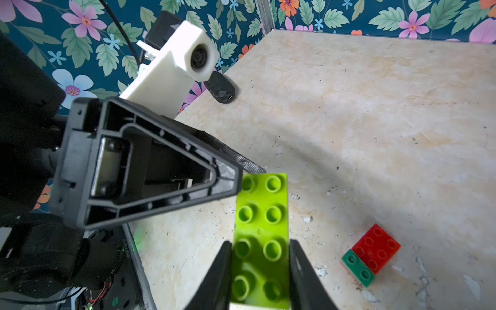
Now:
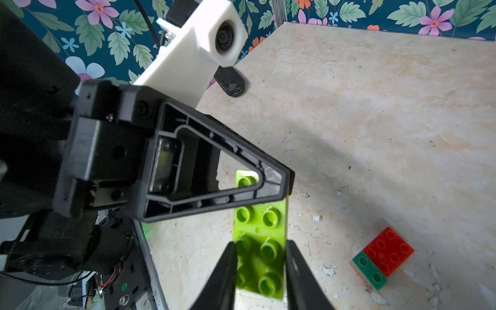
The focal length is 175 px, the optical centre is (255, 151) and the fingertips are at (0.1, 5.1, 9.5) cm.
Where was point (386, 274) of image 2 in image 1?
[374, 271]
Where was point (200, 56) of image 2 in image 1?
[178, 73]
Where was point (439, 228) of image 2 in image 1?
[424, 222]
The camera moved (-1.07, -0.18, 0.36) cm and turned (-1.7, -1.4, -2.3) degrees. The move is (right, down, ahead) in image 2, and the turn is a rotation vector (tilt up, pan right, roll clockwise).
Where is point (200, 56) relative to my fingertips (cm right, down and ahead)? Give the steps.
In image 1: (178, 73)
Lens distortion: small, but non-square pixels can throw off triangulation
Depth by eye: about 12.1 cm
Right of the camera: about -3.8 cm
Down from the camera: about -6.2 cm
From the fingertips = (right, down, depth) - fingertips = (-3.8, -6.2, 12.1) - (0.1, 5.1, 9.5) = (-3.9, -11.3, 2.6) cm
Between the fingers? no
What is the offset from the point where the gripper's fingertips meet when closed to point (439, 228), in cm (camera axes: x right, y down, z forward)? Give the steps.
In image 1: (424, 222)
Lens distortion: small
With the camera's turn undone = (424, 222) rotated by (1.7, 1.4, 2.3) degrees = (427, 224)
Shift in x = 427 - 439 = -12 px
Pixels from centre = 427 - 255 = 172 px
Depth = (focal length * move right - pixels from centre * move ahead) / shift = (175 * (-1.07) - 172 * 0.36) / (-12) = (-187.25 - 61.92) / (-12) = -249.17 / (-12) = 20.8 cm
Right of the camera: about 22.0 cm
Down from the camera: about 8.7 cm
From the fingertips = (right, down, depth) - fingertips = (22.0, 8.7, 20.8) - (0.1, 5.1, 9.5) = (21.9, 3.6, 11.3) cm
Between the fingers? no
